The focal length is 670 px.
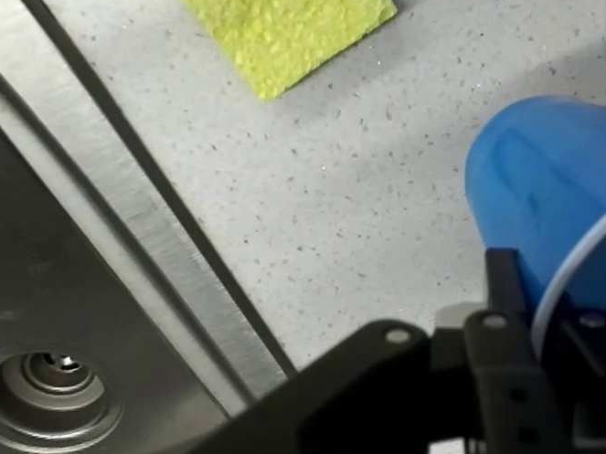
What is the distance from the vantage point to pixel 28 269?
412 millimetres

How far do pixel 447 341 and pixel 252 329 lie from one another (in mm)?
248

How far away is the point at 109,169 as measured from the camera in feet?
1.05

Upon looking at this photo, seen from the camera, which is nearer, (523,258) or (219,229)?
(523,258)

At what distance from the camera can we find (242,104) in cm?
30.8

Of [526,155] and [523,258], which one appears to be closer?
[523,258]

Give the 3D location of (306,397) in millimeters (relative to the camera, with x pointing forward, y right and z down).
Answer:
(107, 1, 27)

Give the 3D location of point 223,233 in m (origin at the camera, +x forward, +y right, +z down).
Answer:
(0.341, -0.039, 0.003)

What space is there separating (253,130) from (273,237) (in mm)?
58

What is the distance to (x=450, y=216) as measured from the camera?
1.117 feet

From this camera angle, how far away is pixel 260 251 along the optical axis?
347 millimetres

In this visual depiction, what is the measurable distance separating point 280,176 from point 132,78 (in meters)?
0.08

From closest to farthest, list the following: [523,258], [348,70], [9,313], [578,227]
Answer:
[578,227] < [523,258] < [348,70] < [9,313]

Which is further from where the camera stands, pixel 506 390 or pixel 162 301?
pixel 162 301

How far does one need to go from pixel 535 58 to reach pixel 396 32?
0.07 m

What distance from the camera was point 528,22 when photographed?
29.1 cm

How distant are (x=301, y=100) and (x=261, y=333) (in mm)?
140

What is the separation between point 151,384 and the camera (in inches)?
18.89

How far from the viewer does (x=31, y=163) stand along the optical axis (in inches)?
12.91

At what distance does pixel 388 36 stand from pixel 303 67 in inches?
1.71

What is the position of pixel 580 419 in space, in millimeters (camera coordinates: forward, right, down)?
(123, 53, 37)

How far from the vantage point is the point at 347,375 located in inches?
4.39

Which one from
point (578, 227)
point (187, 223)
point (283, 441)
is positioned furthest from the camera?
point (187, 223)
